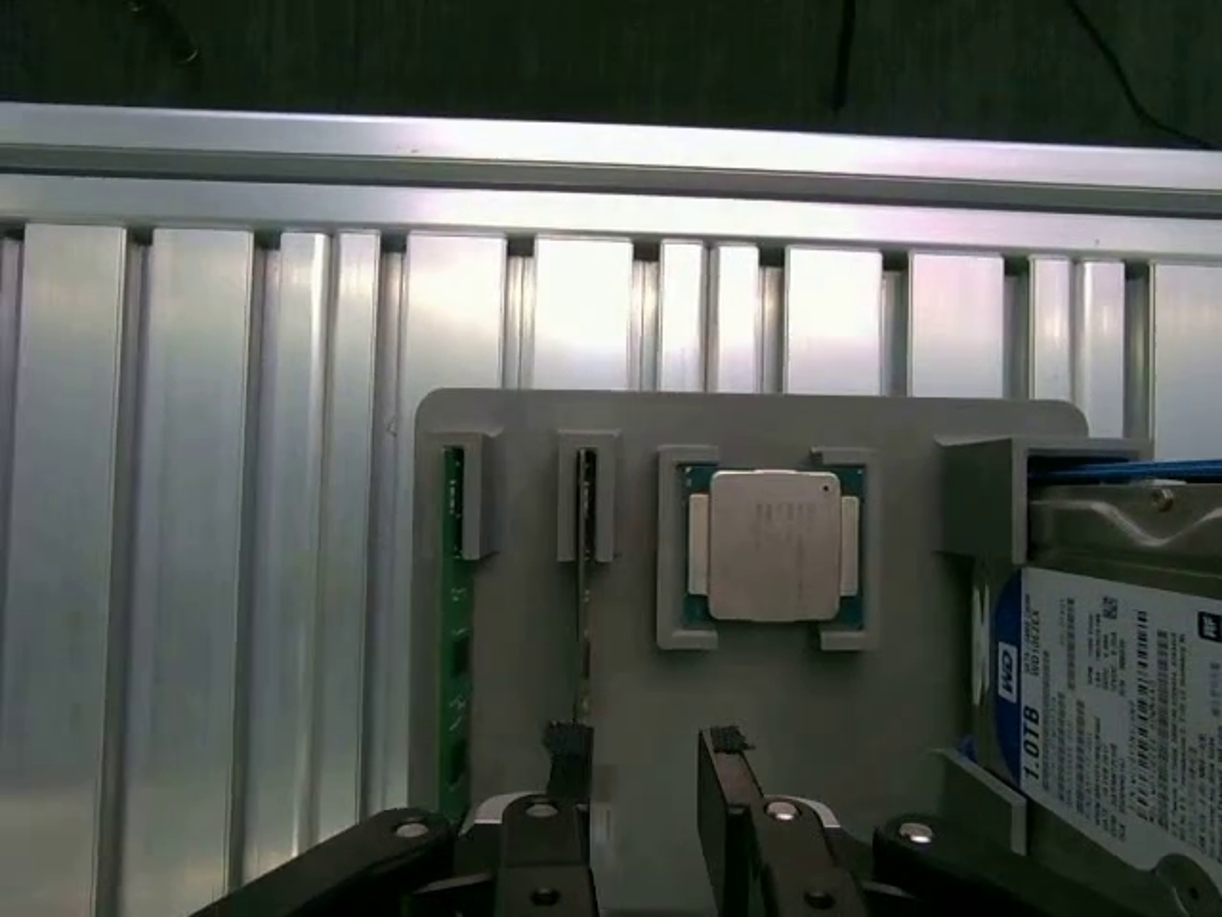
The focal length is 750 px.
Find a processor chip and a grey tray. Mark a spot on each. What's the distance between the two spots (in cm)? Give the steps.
Processor chip: pixel (768, 547), depth ≈ 21.4 cm
Grey tray: pixel (898, 652), depth ≈ 22.8 cm
Gap in the image plane ≈ 5.4 cm
Depth gap = 22.8 - 21.4 = 1.4 cm
Straight-line distance = sqrt(gap in the image plane^2 + depth gap^2) = sqrt(5.4^2 + 1.4^2) = 5.6 cm
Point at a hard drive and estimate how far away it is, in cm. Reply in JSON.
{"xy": [1117, 717], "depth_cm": 16.1}
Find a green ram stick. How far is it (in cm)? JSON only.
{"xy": [455, 652], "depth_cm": 21.0}
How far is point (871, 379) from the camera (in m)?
0.236
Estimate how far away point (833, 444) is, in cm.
23.0
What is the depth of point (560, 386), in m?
0.233
